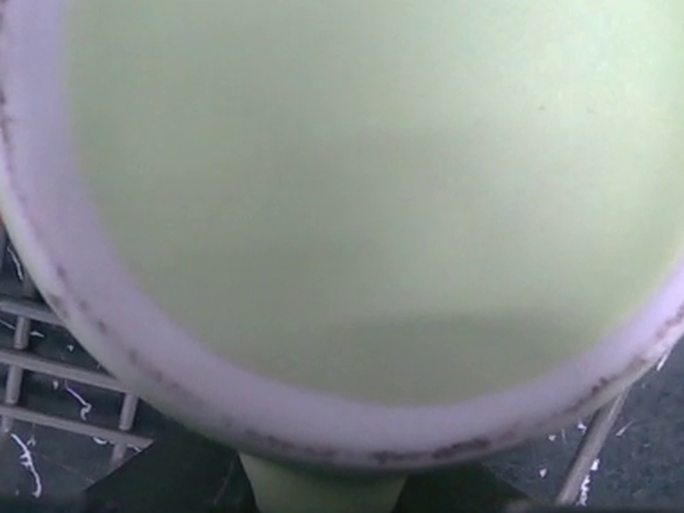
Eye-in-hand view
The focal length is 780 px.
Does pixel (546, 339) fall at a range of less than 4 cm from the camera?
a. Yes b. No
b. No
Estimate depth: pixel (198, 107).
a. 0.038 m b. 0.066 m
b. 0.066 m
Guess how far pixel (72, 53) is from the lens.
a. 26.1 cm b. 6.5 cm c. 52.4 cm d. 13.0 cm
b. 6.5 cm
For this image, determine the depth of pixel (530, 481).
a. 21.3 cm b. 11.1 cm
a. 21.3 cm
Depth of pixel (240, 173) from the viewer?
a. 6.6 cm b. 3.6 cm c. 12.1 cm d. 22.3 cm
a. 6.6 cm
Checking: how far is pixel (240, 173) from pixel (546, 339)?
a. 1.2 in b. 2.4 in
a. 1.2 in
